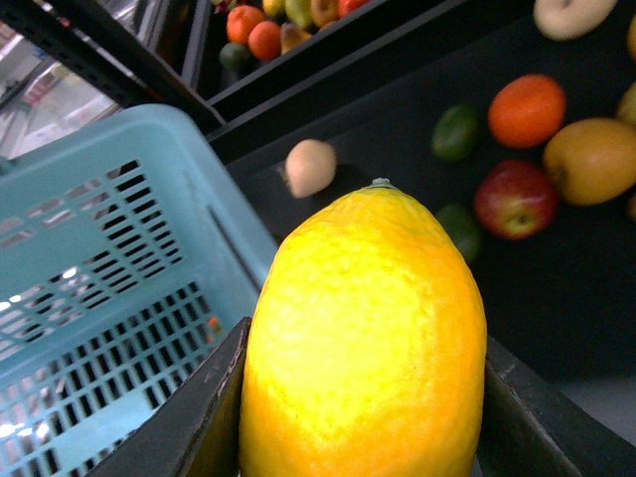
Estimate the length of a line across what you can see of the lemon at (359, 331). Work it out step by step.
Physical size ≈ 4.6 cm
Opposite edges: (250, 331), (485, 331)
Apparent size = 485 - 250 = 235 px
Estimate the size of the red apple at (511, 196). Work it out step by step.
Physical size ≈ 8.5 cm
Opposite edges: (493, 168), (536, 233)
Apparent size = √((536 - 493)² + (233 - 168)²) = 78 px
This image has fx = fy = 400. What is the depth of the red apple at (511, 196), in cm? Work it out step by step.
Depth = focal length · physical size / apparent size = 400 · 8.5 / 78 = 43.6 cm
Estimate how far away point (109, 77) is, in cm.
66.5
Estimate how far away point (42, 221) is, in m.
0.282
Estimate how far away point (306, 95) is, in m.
0.717
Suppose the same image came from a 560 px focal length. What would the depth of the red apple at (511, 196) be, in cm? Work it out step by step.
Depth = focal length · physical size / apparent size = 560 · 8.5 / 78 = 61.0 cm
